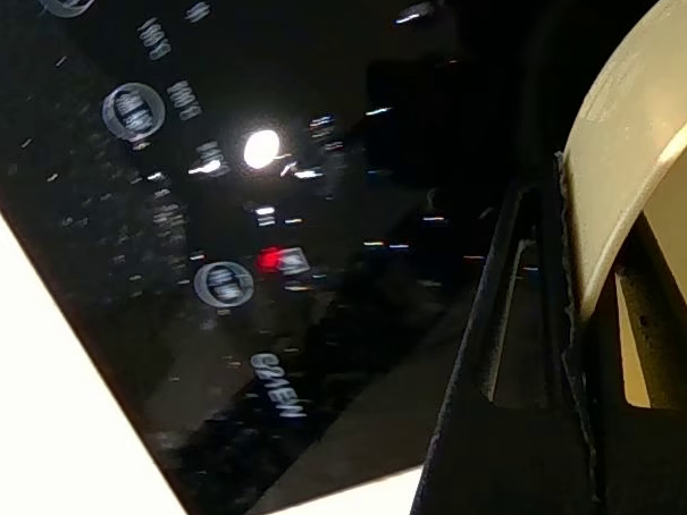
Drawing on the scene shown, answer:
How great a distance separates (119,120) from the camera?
0.185 metres

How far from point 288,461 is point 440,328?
5.8 centimetres

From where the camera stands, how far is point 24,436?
0.217 meters

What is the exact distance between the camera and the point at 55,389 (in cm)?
21.0

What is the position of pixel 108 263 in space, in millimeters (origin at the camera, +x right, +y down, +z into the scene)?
(-57, 1, 199)

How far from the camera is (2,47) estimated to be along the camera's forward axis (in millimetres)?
181

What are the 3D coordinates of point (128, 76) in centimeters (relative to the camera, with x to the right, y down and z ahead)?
(-4.8, -4.2, 18.0)

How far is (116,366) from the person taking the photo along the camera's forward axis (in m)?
0.210

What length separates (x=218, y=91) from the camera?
180mm

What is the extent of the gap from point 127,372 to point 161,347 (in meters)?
0.012

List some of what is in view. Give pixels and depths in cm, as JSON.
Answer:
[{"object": "black cooktop", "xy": [274, 28], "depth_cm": 17.3}]

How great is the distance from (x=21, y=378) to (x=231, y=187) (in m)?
0.075

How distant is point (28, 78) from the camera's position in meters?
0.183

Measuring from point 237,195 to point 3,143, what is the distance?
0.054 m

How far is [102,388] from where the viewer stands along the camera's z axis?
209mm
